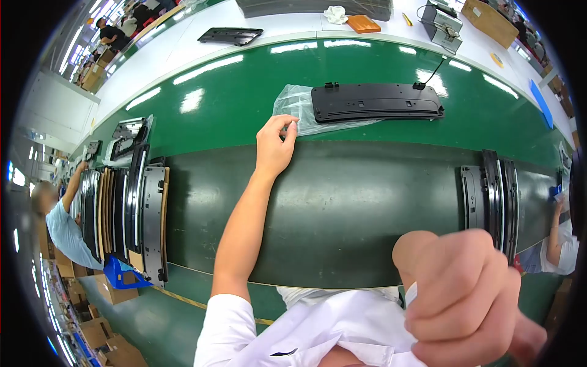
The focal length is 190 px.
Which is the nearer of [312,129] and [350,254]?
[350,254]

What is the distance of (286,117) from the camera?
373 mm

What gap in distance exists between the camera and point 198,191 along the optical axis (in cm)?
45.7

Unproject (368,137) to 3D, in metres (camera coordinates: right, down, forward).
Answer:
(0.169, -0.134, 0.409)

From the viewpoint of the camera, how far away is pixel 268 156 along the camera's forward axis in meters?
0.36

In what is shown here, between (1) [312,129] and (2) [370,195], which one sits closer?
(2) [370,195]

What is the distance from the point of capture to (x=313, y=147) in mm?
413

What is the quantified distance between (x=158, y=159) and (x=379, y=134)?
644 millimetres

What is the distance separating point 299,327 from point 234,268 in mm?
164

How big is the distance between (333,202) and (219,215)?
280mm

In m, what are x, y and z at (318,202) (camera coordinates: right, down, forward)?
(0.047, 0.018, 0.402)

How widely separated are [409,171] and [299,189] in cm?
25.6

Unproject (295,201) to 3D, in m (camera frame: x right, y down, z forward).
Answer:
(-0.003, 0.016, 0.409)

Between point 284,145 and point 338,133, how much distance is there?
14.4 centimetres

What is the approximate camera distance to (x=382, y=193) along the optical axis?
0.38m

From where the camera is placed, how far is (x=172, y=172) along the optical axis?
0.47 meters

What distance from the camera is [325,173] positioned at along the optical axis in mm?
402

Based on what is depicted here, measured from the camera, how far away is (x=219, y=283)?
12.40 inches

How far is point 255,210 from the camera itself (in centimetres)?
36.4

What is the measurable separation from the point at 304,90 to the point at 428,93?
0.35 meters
